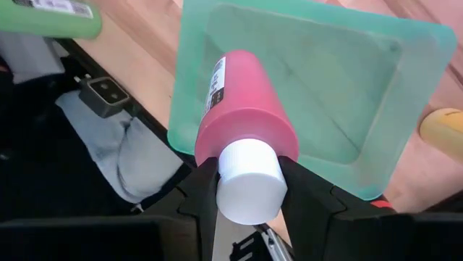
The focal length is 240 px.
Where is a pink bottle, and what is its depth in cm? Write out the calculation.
Position in the image: (247, 134)
Edge pixels: (196, 161), (287, 118)
Size in pixels = √((287 − 196)² + (161 − 118)²) = 101 px
Real size ≈ 4.7 cm
Depth = focal length × real size / size in pixels = 240 × 4.7 / 101 = 11.2 cm
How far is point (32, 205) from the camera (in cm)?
50.7
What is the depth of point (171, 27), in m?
0.309
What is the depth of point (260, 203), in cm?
9.2
